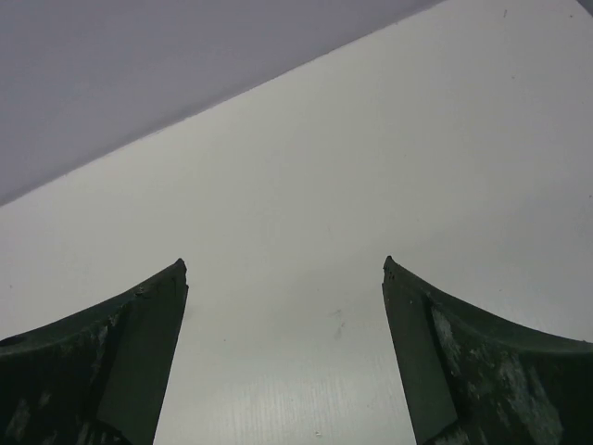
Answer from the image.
I want the one farther from the camera, point <44, 23> or point <351, 393>.
point <44, 23>
Estimate depth: point <14, 243>. Roughly is fine.
about 640 mm
What's the distance from my viewpoint to point <226, 355>? Roughly is fine.
about 385 mm
